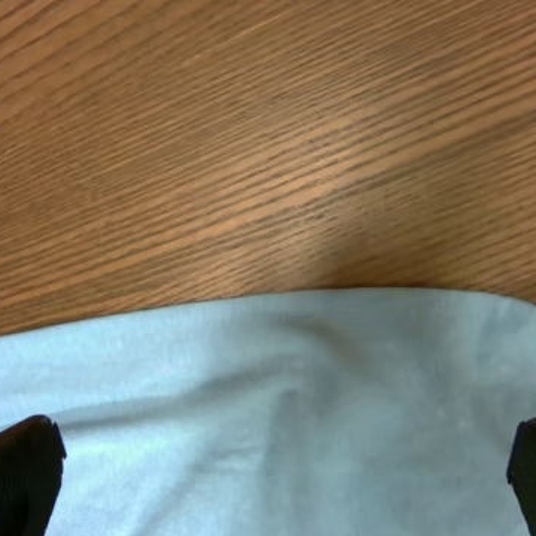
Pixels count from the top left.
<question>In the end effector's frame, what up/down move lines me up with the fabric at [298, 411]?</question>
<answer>0.084m down</answer>
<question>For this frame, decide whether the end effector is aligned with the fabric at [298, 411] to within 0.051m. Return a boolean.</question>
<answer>False</answer>
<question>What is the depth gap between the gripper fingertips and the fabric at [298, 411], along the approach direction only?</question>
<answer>Approx. 0.105m</answer>
